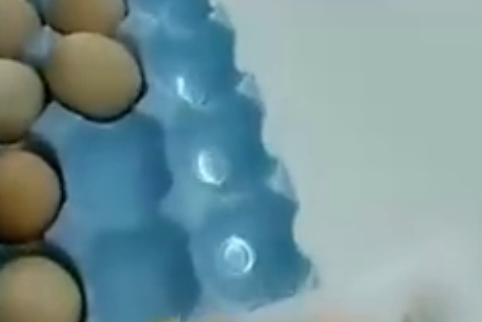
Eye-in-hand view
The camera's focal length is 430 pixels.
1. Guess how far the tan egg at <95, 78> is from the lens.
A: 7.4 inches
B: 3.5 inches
A
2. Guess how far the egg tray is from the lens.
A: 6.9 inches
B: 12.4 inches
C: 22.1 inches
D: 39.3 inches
A
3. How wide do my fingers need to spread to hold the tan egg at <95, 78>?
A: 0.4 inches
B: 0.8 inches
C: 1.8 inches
C
